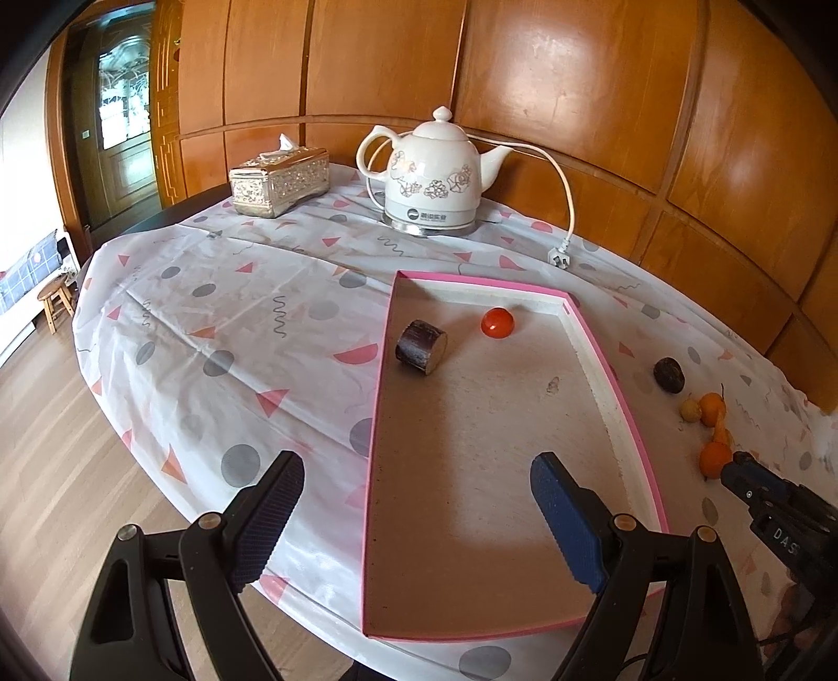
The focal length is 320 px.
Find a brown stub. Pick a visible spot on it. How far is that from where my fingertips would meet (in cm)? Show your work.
Where the fingertips would meet: at (415, 449), depth ≈ 13.1 cm
Brown stub: at (420, 347), depth ≈ 22.8 cm
Forward = object depth − fingertip depth = 22.8 − 13.1 = 9.7 cm
Right of the fingertips ≈ 0.3 cm
Down from the fingertips ≈ -4.8 cm
Total distance = √(forward² + right² + down²) = √(9.7² + 0.3² + (-4.8)²) = 10.8 cm
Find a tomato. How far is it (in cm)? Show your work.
Position in the image: (496, 322)
Edge pixels: (482, 317), (513, 328)
Size in pixels = √((513 − 482)² + (328 − 317)²) = 33 px
True size ≈ 2.9 cm
Distance = focal length × true size ÷ size in pixels = 320 × 2.9 ÷ 33 = 28.1 cm
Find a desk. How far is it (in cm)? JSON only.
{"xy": [220, 293], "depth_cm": 30.9}
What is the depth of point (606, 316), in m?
0.348
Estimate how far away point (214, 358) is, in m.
0.238
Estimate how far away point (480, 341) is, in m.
0.281
